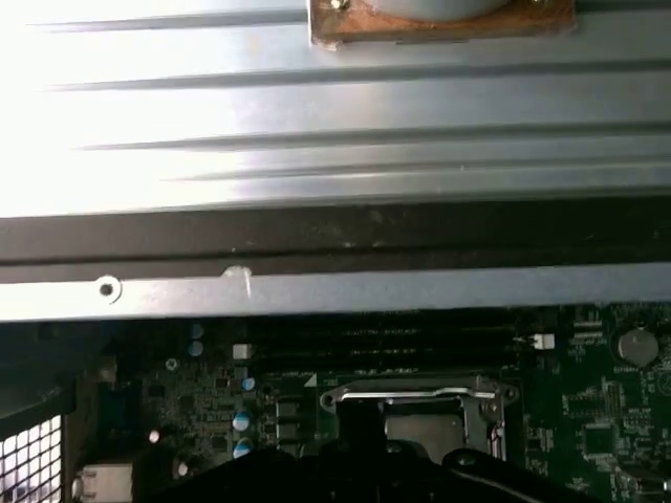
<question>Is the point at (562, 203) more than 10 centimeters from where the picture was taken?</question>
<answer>Nope.</answer>
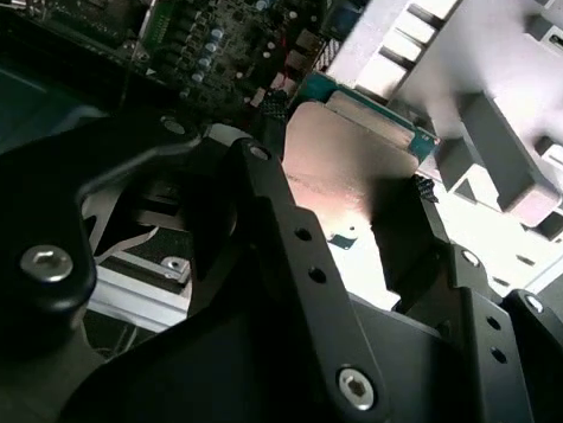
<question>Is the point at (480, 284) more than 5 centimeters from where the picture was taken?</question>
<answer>Yep.</answer>
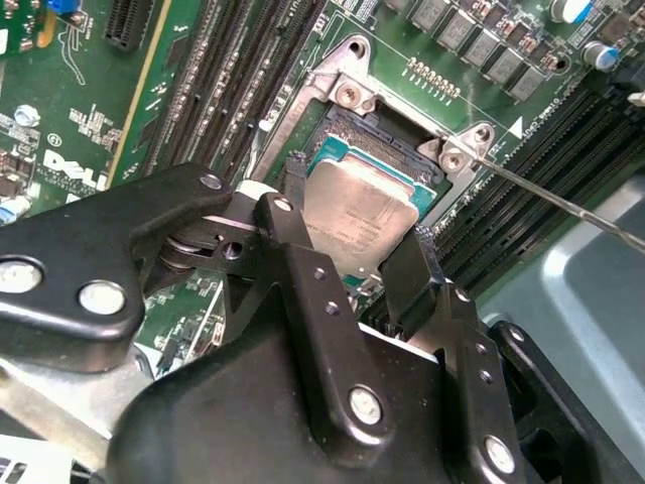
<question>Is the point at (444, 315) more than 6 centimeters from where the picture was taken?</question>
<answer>Yep.</answer>
